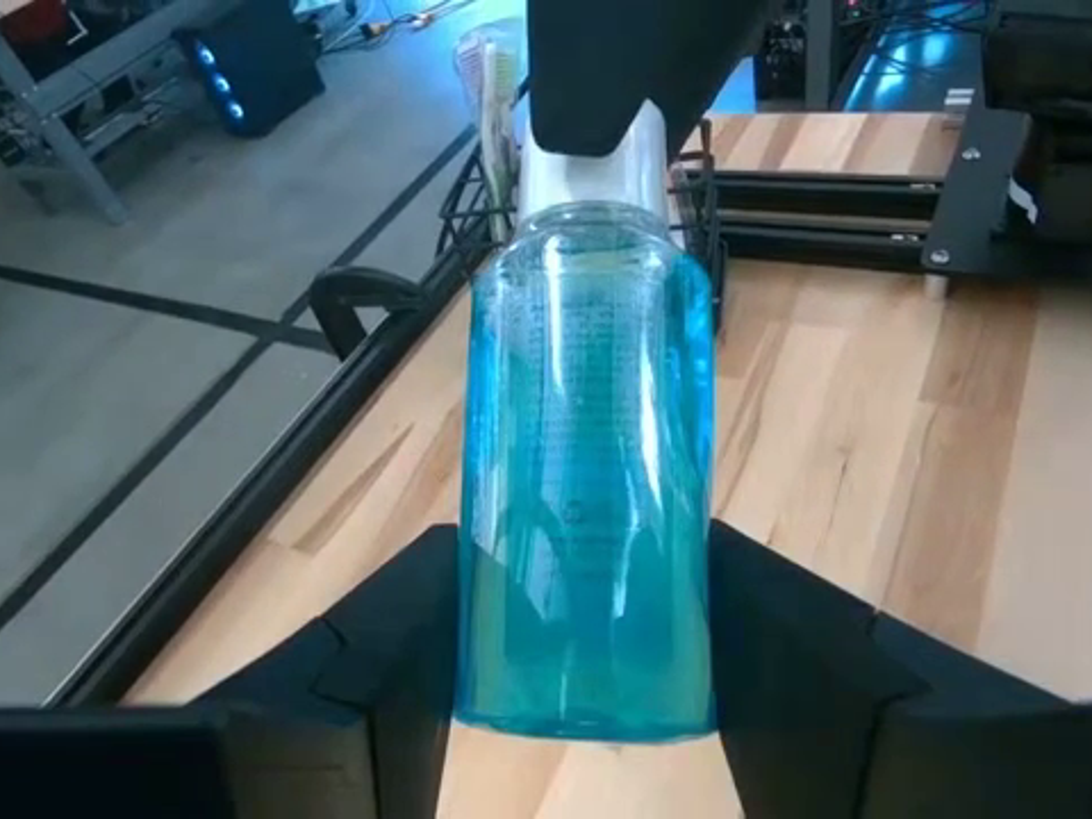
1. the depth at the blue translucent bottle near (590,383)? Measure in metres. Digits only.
0.095
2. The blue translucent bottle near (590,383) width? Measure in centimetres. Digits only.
3.3
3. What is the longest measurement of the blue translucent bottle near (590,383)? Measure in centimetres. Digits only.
7.5
